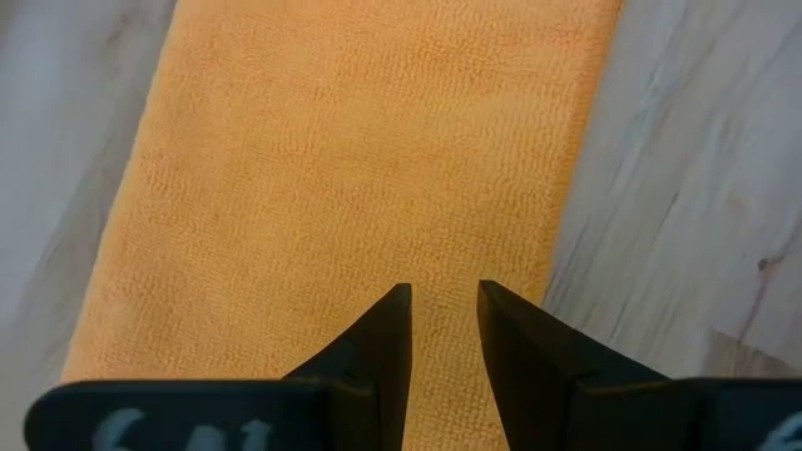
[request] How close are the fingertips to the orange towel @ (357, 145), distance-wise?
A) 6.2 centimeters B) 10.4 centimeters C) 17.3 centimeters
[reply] A) 6.2 centimeters
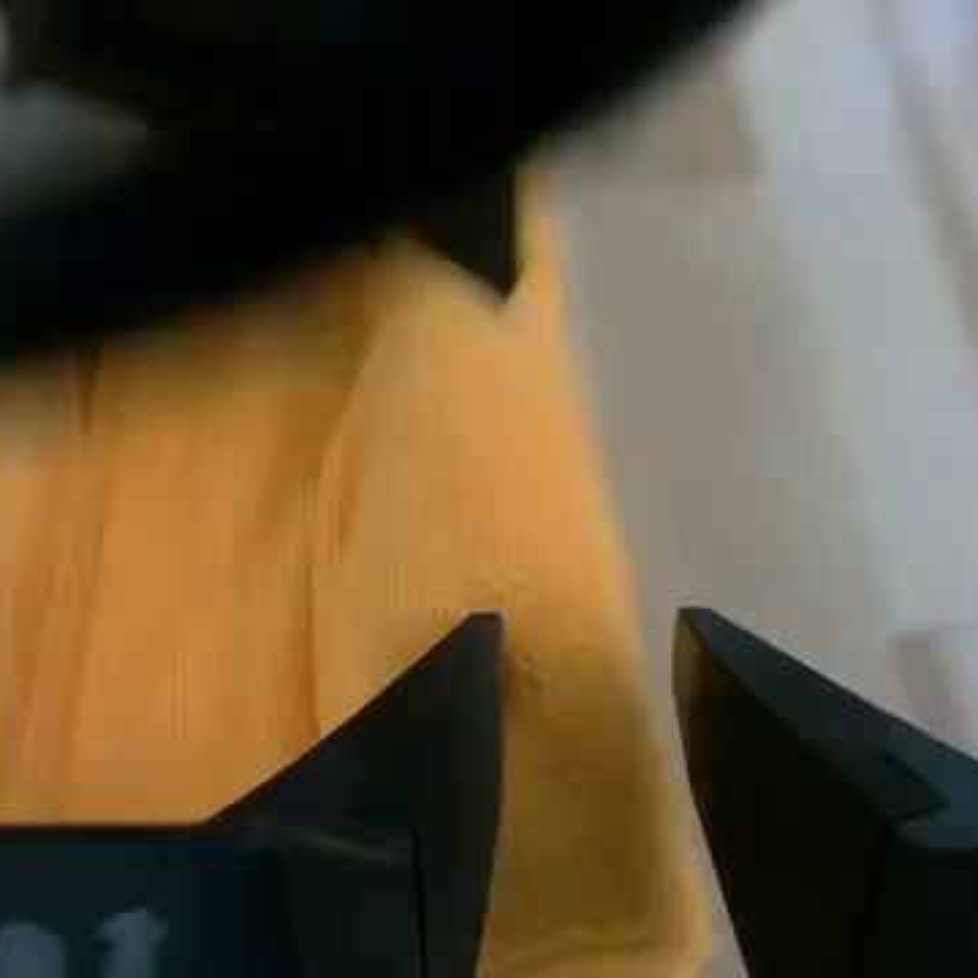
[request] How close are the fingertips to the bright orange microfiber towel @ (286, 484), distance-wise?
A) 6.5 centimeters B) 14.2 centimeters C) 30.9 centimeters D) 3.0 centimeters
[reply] A) 6.5 centimeters
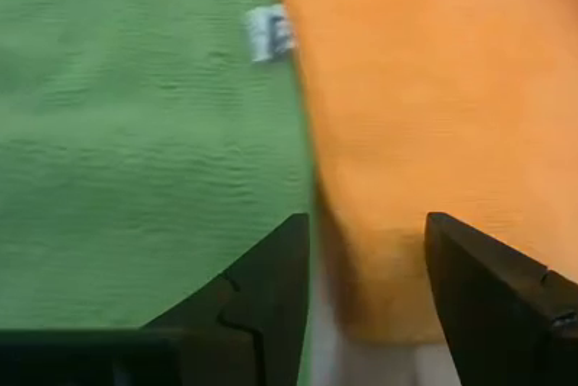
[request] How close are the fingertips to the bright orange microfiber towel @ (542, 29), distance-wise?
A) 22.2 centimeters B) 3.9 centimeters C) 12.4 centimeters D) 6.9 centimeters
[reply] C) 12.4 centimeters
